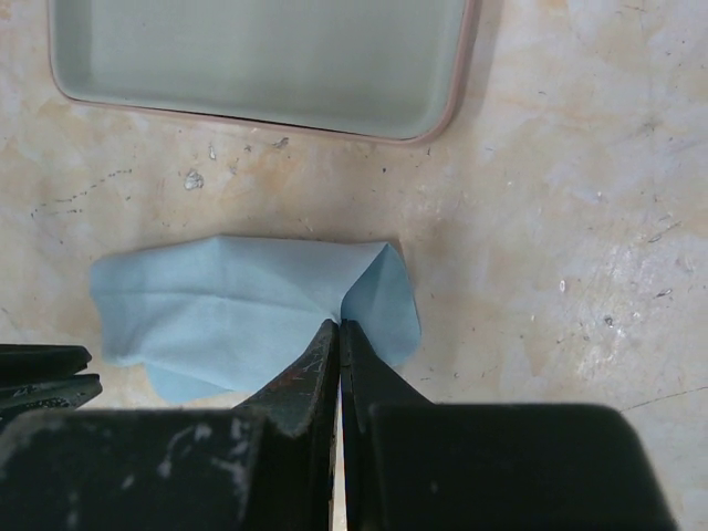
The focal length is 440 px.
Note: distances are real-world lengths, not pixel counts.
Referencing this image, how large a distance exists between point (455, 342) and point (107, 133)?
6.77 inches

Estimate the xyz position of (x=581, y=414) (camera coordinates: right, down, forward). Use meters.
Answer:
(0.018, 0.012, 0.035)

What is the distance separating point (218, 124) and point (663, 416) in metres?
0.191

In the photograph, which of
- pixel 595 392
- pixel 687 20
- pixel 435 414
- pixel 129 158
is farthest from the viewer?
pixel 129 158

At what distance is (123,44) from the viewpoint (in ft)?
0.585

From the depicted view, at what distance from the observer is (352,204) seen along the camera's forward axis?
161 millimetres

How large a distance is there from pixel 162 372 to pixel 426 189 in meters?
0.146

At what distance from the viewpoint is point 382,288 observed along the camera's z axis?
0.157 m

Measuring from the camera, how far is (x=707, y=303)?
0.431 feet

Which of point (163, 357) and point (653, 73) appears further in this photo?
point (163, 357)

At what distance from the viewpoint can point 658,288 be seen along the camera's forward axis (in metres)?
0.134

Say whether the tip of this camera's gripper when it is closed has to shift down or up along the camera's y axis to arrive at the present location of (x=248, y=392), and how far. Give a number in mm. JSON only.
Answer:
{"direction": "down", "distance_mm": 33}

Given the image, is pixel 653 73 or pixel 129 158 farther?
pixel 129 158

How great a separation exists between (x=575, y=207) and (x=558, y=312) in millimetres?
35

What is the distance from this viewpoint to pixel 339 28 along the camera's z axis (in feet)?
0.495

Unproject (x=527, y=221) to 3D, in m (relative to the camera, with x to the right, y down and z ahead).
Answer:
(0.057, -0.016, 0.143)

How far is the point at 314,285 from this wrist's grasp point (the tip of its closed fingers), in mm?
23

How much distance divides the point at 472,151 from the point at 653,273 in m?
0.069

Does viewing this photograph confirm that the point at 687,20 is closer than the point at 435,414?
No

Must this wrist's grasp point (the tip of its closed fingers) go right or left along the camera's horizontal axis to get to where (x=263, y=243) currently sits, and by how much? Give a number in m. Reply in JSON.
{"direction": "left", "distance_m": 0.032}

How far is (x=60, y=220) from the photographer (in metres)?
0.206

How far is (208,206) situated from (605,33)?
0.151m

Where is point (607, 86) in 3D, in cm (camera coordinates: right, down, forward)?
(7.7, -5.5, 13.0)

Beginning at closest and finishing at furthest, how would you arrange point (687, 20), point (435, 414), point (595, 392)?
point (435, 414), point (687, 20), point (595, 392)

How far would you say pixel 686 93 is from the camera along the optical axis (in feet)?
0.407

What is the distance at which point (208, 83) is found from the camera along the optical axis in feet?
0.552

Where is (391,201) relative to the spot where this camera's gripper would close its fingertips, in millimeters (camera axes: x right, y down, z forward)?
(17, -44, 7)
